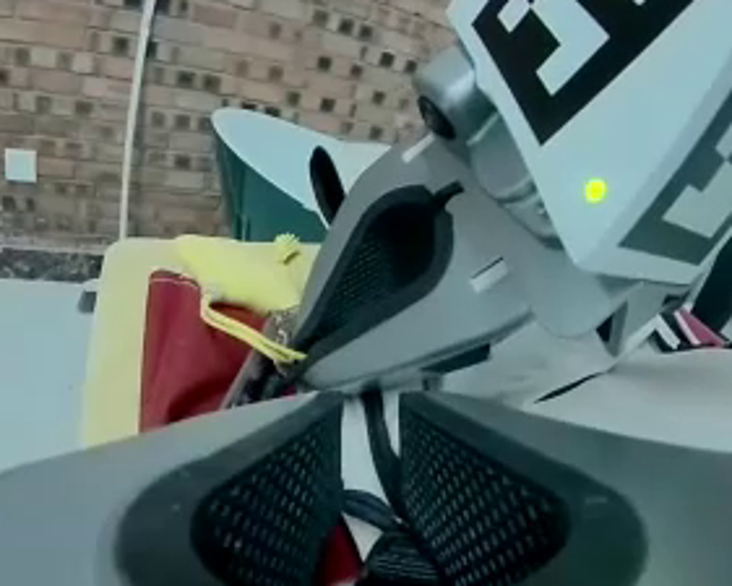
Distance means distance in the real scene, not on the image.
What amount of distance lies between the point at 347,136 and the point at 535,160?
1183mm

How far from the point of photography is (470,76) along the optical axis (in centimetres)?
10.7

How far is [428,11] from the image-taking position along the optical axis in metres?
0.99

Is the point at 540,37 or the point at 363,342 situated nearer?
the point at 540,37

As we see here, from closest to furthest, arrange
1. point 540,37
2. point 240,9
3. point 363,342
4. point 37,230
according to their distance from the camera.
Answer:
point 540,37 → point 363,342 → point 240,9 → point 37,230

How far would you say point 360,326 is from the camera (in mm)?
149

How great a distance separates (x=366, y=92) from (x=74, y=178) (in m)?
0.90

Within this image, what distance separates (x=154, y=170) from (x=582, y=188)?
46.33 inches

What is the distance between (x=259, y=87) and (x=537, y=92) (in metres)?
1.07

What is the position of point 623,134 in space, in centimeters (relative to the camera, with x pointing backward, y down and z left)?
(-7.3, -3.3, -5.8)

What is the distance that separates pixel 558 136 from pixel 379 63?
1.16 m

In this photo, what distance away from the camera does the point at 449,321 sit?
0.13m

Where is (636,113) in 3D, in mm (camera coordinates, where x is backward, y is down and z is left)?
(-70, -37, -60)

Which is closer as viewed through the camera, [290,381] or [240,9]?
[290,381]

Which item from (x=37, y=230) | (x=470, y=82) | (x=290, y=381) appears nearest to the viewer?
(x=470, y=82)

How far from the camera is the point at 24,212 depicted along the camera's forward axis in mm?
919

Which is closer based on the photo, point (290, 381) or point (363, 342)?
point (363, 342)

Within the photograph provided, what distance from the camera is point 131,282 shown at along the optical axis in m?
0.23

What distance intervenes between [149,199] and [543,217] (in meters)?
1.20

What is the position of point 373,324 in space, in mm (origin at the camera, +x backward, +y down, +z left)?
(-146, 12, -3)

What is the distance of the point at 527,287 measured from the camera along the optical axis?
0.12 meters

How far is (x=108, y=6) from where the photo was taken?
67.5 cm

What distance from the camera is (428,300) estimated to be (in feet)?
0.44
